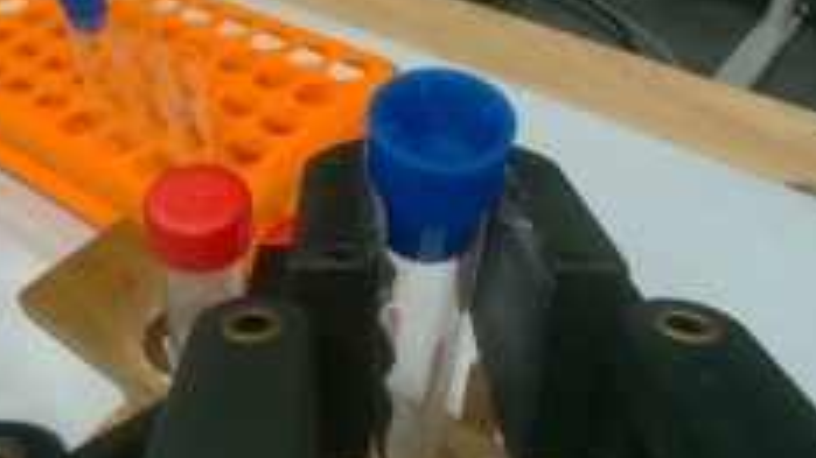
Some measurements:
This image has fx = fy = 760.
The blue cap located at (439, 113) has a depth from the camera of 3.0 inches.
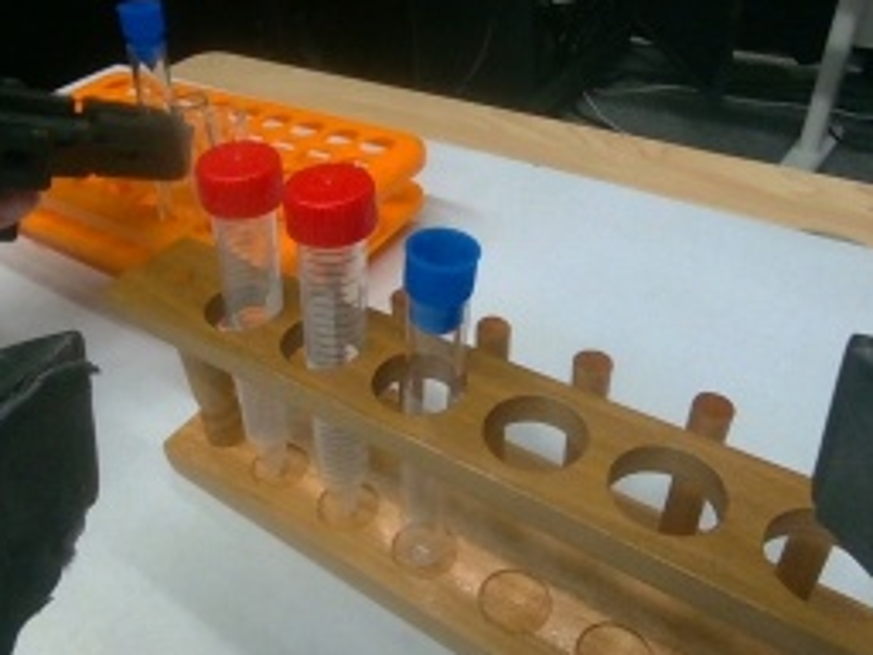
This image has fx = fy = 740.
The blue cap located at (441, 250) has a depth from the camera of 6.2 inches.
